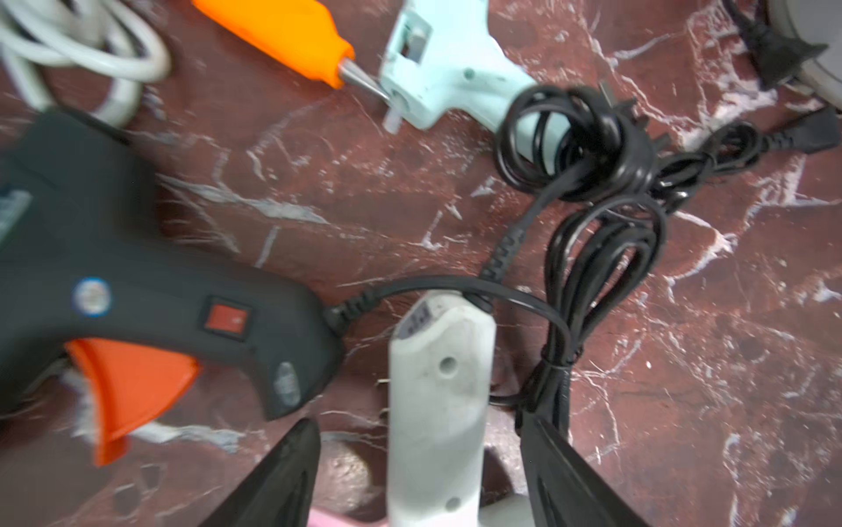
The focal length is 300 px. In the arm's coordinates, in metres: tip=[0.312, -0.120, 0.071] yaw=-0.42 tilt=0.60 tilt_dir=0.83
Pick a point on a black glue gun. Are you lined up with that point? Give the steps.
Black glue gun: at (137, 291)
Spot straight below the gripper: (421, 428)
Gap right in the picture ≈ -0.092 m
Gap up in the picture ≈ 0.041 m
Picture right, in the arm's axes = (cos(yaw), sin(yaw)) = (cos(-0.42), sin(-0.42)) = (0.913, -0.408)
Picture up, in the arm's axes = (-sin(yaw), cos(yaw)) = (0.408, 0.913)
Move = gap right × picture right + gap up × picture up = -0.092 × (0.913, -0.408) + 0.041 × (0.408, 0.913) = (-0.067, 0.075) m
Target = tip + move = (0.312, -0.120) + (-0.067, 0.075) = (0.245, -0.045) m
Length of the move = √((-0.067)² + 0.075²) = 0.101 m
Lined up (within 0.02 m)? 0.101 ≥ 0.02, so no
